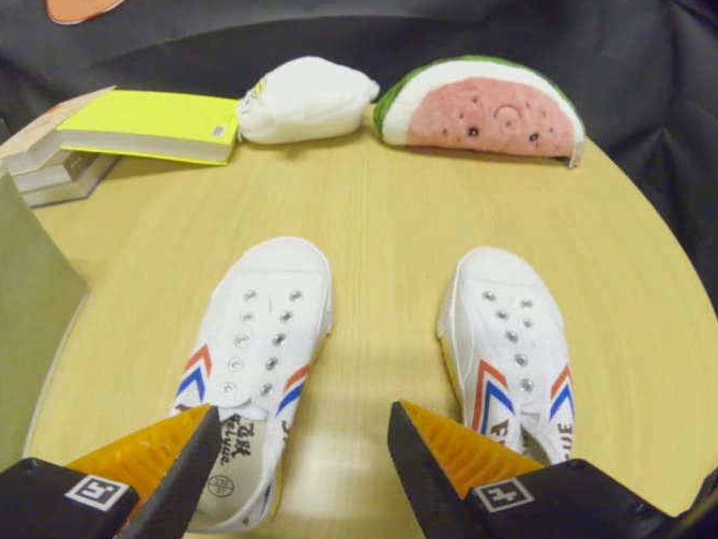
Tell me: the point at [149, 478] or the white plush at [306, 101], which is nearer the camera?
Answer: the point at [149, 478]
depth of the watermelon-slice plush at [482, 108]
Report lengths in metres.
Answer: approximately 0.368 metres
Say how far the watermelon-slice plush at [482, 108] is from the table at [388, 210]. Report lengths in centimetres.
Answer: approximately 20.3 centimetres
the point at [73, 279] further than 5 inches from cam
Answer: yes
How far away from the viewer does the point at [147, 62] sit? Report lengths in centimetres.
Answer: approximately 50.2 centimetres
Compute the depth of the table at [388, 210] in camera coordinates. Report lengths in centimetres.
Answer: approximately 35.9 centimetres
